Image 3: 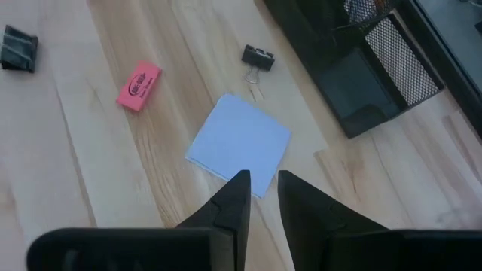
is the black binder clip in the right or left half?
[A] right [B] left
B
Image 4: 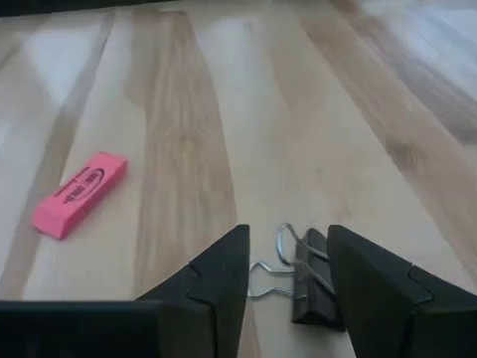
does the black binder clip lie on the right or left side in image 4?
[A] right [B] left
A
